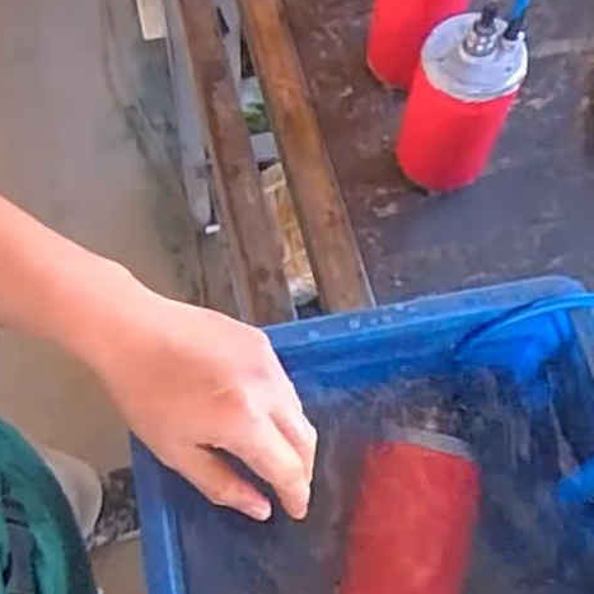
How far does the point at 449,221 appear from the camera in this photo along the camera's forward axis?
0.735 metres

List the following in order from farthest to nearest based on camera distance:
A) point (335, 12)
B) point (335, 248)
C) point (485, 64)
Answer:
point (335, 12), point (335, 248), point (485, 64)

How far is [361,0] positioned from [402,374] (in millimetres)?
419

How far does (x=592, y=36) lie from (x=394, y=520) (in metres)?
0.509

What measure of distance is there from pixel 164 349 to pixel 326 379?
17.0 cm

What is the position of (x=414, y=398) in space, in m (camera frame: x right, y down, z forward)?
(0.077, 0.068, 0.578)

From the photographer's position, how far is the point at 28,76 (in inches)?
67.77

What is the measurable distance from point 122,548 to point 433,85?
3.175ft

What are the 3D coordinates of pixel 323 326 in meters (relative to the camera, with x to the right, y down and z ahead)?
(0.016, 0.018, 0.531)

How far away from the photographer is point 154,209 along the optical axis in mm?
1623

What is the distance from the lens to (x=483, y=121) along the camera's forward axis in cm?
63.7

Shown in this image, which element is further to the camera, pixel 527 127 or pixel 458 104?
pixel 527 127

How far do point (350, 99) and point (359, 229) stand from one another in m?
0.137

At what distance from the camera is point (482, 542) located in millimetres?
569

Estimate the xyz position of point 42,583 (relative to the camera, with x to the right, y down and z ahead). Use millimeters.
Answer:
(-141, 159, 454)

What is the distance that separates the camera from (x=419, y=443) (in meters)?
0.571

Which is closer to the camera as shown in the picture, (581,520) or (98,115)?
(581,520)

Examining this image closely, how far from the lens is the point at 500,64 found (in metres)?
0.626

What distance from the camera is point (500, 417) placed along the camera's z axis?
0.573 meters

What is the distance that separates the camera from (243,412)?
0.437 m

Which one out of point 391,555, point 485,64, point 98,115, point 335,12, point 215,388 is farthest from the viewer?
point 98,115

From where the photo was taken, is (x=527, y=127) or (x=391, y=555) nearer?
(x=391, y=555)

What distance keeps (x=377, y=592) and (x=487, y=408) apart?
14.1 centimetres
